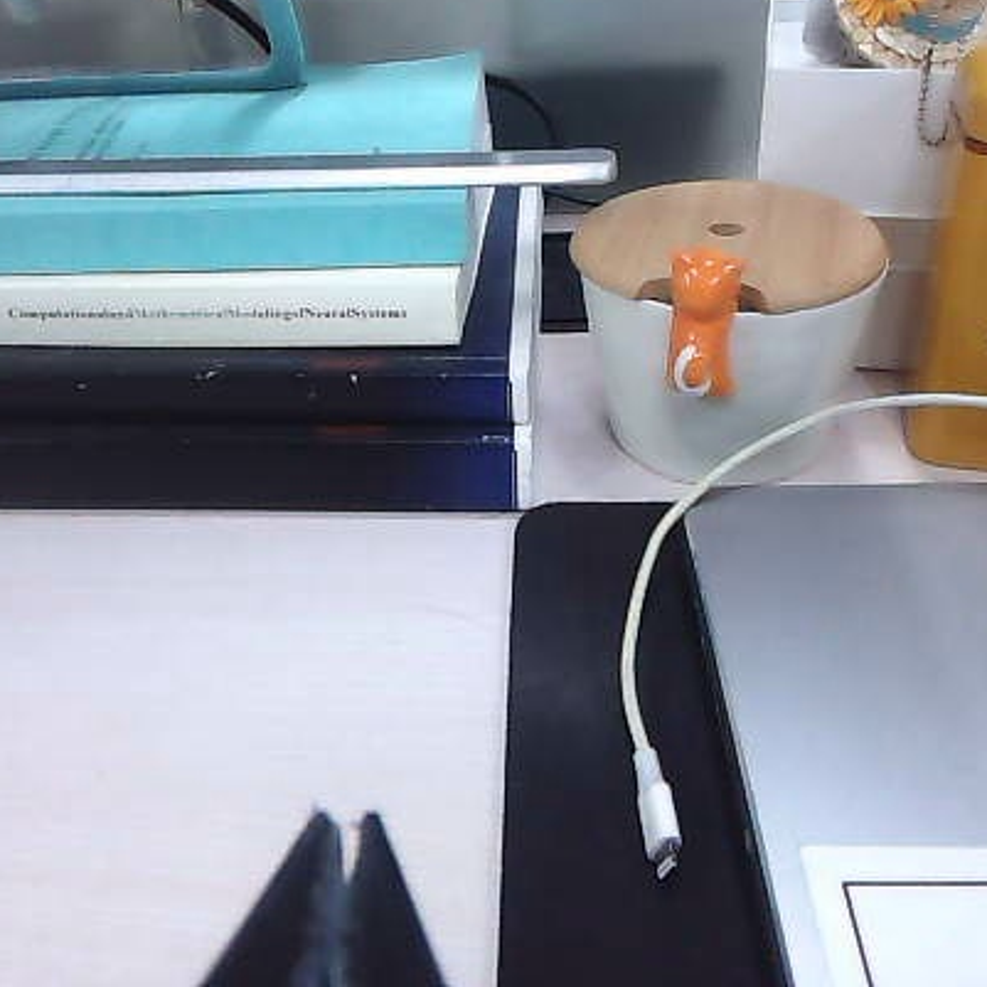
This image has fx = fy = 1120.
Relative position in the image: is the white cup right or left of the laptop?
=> left
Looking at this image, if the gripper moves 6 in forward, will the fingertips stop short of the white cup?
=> yes
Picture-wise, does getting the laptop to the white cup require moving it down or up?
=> up
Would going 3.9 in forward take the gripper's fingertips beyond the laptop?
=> no
